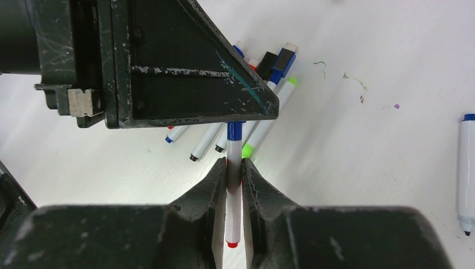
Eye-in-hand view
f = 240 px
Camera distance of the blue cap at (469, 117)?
roughly 6.8 in
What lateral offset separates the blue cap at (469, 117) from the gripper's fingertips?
6.7 in to the right
